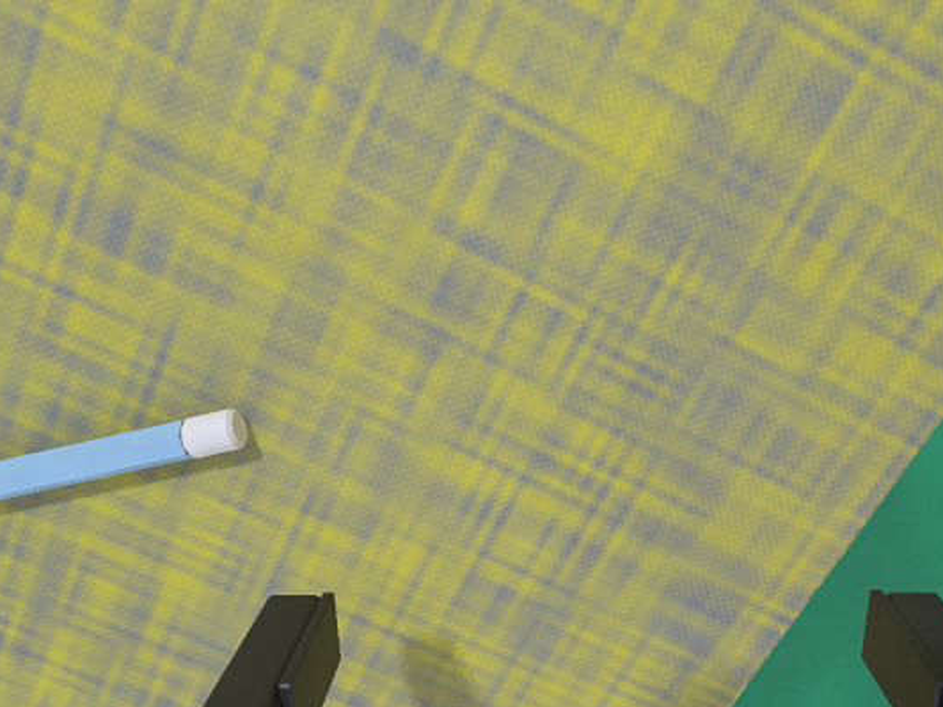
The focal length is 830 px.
<question>Which way is the pencil from the fingertips, left or right, and how far? Spell it out.</question>
<answer>Eleven centimetres left.</answer>
<question>Figure out if the end effector must move up or down in its own image frame to point at the pencil.</question>
<answer>Up.</answer>
<question>In your own frame, how far and which ways do you need to move to touch pixel (199, 9)? Spell it out.</question>
<answer>Eight centimetres left, eleven centimetres up, five centimetres forward.</answer>
<question>Tell me which way, left or right, the TCP should go for pixel (792, 617).</question>
<answer>Right.</answer>
<question>How far must I push the gripper forward so the fingertips line up with pixel (792, 617)? Spell it out.</question>
<answer>Five centimetres.</answer>
<question>In gripper-forward terms, how far away is the pencil from the tips? Spell it out.</question>
<answer>Four centimetres.</answer>
